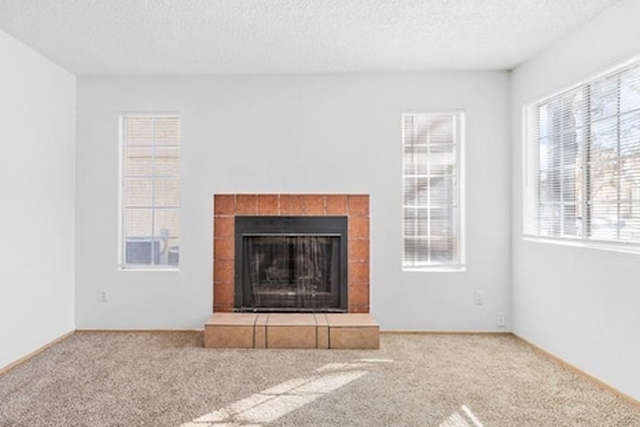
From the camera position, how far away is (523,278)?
4.37 m

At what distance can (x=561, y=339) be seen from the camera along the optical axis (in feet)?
12.4

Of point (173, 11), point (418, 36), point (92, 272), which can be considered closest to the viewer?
point (173, 11)

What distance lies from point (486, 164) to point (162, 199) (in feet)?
10.4

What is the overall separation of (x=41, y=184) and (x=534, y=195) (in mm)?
4315

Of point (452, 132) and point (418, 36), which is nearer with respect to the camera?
point (418, 36)

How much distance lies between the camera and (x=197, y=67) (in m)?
4.19

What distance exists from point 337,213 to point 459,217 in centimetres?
119

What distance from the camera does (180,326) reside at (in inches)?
173

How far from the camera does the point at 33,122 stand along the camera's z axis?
363 centimetres

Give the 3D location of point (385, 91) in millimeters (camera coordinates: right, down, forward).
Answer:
(618, -1183, 4546)

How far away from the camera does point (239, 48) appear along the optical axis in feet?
12.2

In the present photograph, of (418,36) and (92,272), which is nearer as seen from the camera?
(418,36)

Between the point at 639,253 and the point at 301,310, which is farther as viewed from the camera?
the point at 301,310

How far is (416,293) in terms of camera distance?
4.55 m

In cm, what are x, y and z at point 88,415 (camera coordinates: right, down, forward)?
(-133, 116, 253)

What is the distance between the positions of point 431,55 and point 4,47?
3.39 m

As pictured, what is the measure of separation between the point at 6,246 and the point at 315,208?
2.64m

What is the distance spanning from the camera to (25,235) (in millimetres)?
3506

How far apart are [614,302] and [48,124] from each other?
4556 millimetres

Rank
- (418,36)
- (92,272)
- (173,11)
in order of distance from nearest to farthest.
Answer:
(173,11)
(418,36)
(92,272)

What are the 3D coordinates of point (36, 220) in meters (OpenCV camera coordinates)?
(-2.38, 0.06, 3.66)

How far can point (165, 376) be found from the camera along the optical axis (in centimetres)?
320
